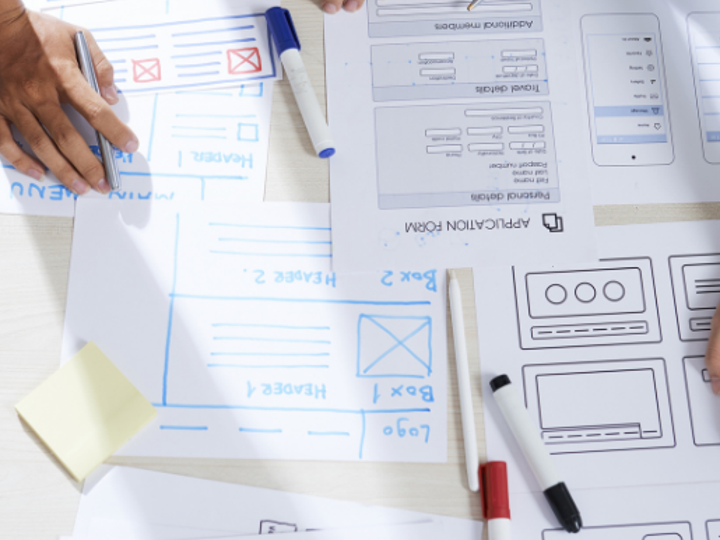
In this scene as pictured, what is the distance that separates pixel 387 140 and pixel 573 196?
195mm

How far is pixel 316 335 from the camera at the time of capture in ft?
2.46

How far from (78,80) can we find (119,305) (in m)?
0.23

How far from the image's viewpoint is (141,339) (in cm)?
74

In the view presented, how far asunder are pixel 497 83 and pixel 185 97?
0.32 m

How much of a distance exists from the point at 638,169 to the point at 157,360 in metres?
0.51

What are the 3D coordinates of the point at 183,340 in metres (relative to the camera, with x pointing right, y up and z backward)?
(-0.16, -0.07, -0.74)

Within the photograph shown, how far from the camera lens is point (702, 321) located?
30.1 inches

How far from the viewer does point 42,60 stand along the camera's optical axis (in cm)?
80

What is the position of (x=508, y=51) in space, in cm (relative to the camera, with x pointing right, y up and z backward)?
(16, 23, -85)

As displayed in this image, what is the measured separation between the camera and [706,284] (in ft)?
2.55

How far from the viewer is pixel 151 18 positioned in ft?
2.77

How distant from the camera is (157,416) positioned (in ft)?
2.38

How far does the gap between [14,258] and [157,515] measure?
285 mm

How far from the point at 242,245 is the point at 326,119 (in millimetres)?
160

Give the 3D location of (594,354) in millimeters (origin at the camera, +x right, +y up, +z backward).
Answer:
(221, -80, -753)

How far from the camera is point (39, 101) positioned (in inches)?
31.2

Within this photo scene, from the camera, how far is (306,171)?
2.64 feet
